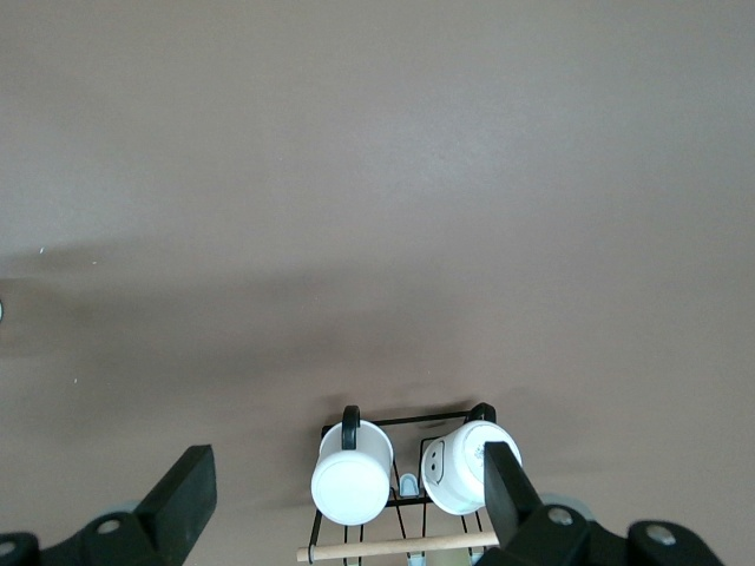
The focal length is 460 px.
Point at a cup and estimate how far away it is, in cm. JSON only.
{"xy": [352, 471], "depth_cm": 48.9}
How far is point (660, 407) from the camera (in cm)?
62.8
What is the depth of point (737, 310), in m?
0.602
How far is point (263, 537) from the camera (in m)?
0.669
